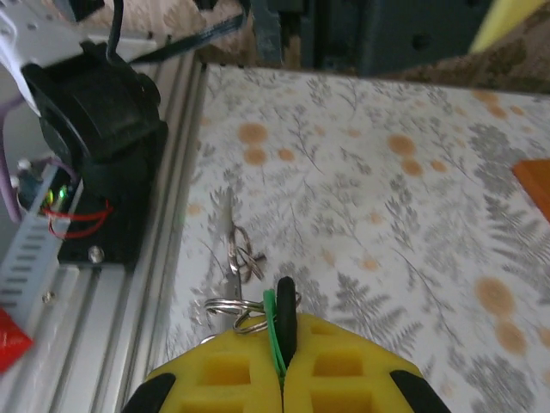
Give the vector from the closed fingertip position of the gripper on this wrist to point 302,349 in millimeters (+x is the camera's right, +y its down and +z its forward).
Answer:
(4, -5, -21)

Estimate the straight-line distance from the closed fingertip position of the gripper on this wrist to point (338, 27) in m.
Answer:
0.097

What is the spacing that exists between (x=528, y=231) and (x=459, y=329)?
0.563ft

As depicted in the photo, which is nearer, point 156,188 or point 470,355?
point 470,355

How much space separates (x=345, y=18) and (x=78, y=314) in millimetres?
305

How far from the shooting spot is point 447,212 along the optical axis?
0.398 m

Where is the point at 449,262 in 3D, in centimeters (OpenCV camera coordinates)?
(18.4, 6.1, 35.7)

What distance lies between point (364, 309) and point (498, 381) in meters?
0.128

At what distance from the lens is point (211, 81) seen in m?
0.491

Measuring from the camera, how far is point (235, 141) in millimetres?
426

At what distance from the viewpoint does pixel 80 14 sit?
0.515ft

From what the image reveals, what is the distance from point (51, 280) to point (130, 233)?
0.252ft

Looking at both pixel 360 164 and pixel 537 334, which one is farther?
pixel 360 164

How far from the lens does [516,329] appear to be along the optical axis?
32.2cm

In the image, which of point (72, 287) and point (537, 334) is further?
point (537, 334)

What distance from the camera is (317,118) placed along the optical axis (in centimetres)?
46.9

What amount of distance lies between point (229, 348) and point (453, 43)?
0.106m

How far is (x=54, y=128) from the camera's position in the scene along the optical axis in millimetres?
243

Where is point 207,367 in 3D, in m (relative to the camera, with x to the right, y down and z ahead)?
(-0.014, 0.033, 0.068)

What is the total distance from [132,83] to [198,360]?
257 millimetres

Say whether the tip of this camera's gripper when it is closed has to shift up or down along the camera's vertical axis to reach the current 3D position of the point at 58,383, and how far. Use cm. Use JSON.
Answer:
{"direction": "down", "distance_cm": 10.1}

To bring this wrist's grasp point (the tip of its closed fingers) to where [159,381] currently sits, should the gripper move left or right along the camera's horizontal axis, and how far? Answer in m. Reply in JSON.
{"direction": "left", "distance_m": 0.023}

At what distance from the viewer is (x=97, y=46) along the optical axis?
27.4 cm

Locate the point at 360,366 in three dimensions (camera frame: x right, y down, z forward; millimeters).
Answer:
(16, 32, 66)

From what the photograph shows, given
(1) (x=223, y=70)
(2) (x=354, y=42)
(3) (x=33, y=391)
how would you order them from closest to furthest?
(2) (x=354, y=42)
(3) (x=33, y=391)
(1) (x=223, y=70)

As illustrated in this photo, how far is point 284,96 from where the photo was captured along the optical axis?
1.606 feet

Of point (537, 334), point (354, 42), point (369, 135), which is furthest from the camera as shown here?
point (369, 135)
